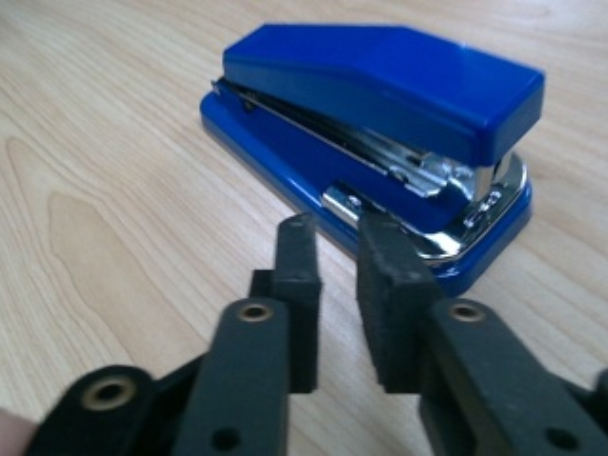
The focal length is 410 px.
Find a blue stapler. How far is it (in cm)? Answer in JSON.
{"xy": [375, 116], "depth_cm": 9.5}
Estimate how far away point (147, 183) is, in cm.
17.4
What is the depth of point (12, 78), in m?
0.244
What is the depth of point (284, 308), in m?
0.070
